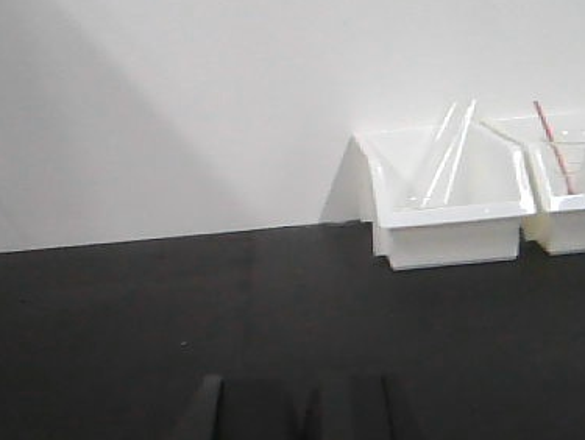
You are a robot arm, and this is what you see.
[INFO] which farther the black bench near [7, 361] or the red rod near [563, 170]: the red rod
[INFO] deeper object, the spot at pixel [545, 94] vs the spot at pixel [515, 369]: the spot at pixel [545, 94]
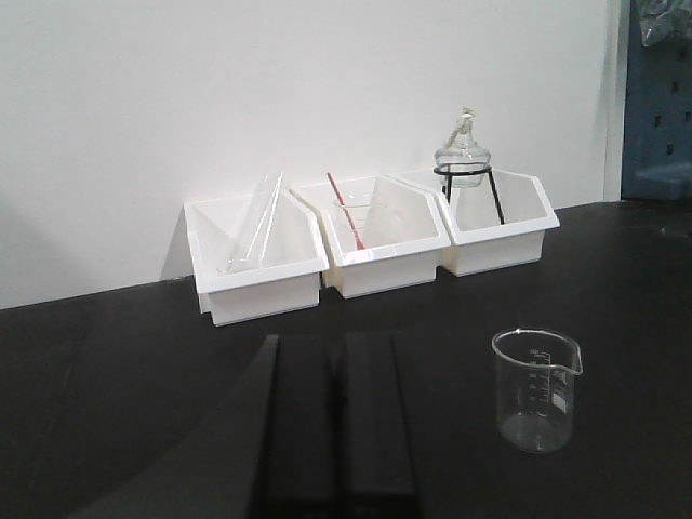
[INFO] which farther the bins near [260, 270] or the spot at pixel [40, 171]: the spot at pixel [40, 171]
[INFO] deeper object, the spot at pixel [215, 38] vs the spot at pixel [591, 168]: the spot at pixel [591, 168]
